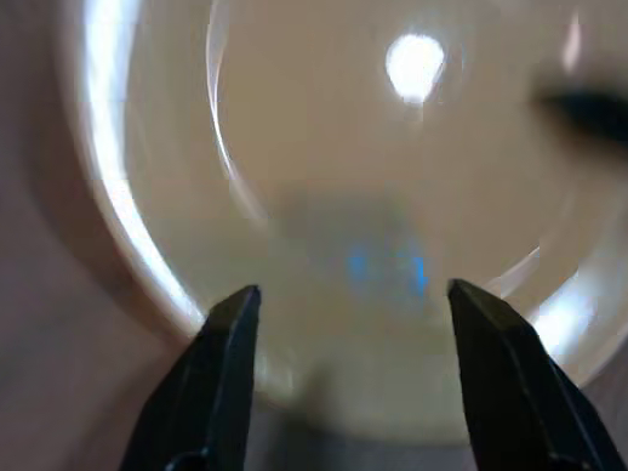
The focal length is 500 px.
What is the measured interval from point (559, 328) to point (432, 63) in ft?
0.339

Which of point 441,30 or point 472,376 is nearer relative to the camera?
point 472,376

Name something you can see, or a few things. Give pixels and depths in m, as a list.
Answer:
- plate (381,164): 0.160 m

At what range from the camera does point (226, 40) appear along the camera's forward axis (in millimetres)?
140

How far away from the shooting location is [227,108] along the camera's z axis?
0.451ft

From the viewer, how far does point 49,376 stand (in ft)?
0.421

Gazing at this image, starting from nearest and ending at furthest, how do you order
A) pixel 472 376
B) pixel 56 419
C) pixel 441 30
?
pixel 472 376
pixel 56 419
pixel 441 30

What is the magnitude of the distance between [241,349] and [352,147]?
0.086m

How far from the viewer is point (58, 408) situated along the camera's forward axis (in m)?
0.127

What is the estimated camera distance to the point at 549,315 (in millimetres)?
178

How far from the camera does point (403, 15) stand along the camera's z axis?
0.546 ft

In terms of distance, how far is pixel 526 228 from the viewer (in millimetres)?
186

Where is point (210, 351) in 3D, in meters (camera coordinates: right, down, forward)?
(-0.017, 0.019, 0.083)

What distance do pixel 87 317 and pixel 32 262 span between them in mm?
21

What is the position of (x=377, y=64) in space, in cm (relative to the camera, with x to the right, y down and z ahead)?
(2.1, -5.6, 16.3)

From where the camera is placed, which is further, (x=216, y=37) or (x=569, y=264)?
(x=569, y=264)

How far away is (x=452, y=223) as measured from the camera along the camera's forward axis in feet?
0.553

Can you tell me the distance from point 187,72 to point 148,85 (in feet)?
0.036
